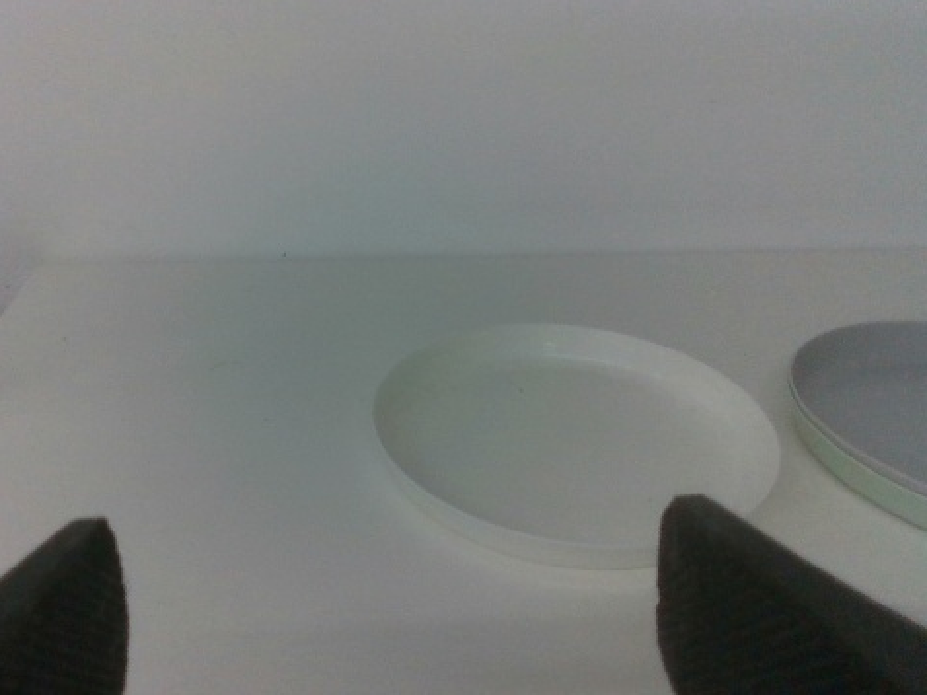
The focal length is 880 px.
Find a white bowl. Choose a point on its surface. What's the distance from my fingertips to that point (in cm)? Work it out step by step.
Where the fingertips would meet: at (407, 560), depth ≈ 11.9 cm
White bowl: at (575, 437), depth ≈ 42.2 cm
Ahead = object depth − fingertip depth = 42.2 − 11.9 = 30.3 cm
Right of the fingertips ≈ 9.0 cm
Down from the fingertips ≈ 1.4 cm
Distance = √(ahead² + right² + down²) = √(30.3² + 9.0² + 1.4²) = 31.6 cm
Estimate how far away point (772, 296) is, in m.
0.576
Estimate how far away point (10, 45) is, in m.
0.564
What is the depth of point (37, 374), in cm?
48.7
